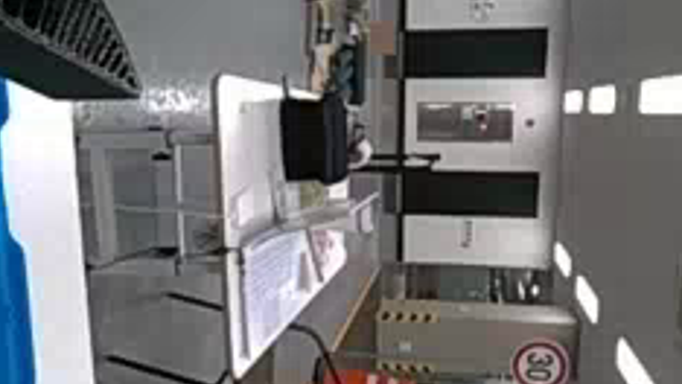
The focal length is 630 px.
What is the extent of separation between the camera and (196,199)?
2.786m

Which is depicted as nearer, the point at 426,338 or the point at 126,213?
the point at 126,213

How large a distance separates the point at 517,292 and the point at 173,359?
8.225 m

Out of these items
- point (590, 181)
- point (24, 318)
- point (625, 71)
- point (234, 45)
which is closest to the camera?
point (24, 318)

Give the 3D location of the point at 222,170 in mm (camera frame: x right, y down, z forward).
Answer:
(-217, -38, 1185)

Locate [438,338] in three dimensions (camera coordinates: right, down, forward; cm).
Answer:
(130.4, 196.8, 823.8)

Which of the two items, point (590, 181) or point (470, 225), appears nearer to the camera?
point (590, 181)

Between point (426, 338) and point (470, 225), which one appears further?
point (470, 225)

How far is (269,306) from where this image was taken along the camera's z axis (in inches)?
55.72

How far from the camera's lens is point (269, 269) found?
1.410 m

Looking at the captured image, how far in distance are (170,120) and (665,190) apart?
4004 millimetres

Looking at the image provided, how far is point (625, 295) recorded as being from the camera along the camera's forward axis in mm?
5877

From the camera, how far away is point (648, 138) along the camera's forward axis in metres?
5.455

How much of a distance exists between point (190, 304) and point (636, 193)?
4.489m

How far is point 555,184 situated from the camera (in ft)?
30.446

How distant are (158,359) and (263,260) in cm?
127.0

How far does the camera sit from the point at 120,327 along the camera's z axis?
7.056 feet

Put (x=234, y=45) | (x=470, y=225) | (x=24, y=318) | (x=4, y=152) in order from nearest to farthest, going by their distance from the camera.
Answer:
1. (x=24, y=318)
2. (x=4, y=152)
3. (x=234, y=45)
4. (x=470, y=225)

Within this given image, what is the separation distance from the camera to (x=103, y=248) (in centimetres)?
135.4

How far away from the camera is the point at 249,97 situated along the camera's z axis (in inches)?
52.89

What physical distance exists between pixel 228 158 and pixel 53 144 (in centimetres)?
61.4

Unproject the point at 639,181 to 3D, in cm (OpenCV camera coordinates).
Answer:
(269.8, -8.9, 563.2)

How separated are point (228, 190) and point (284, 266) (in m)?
0.388
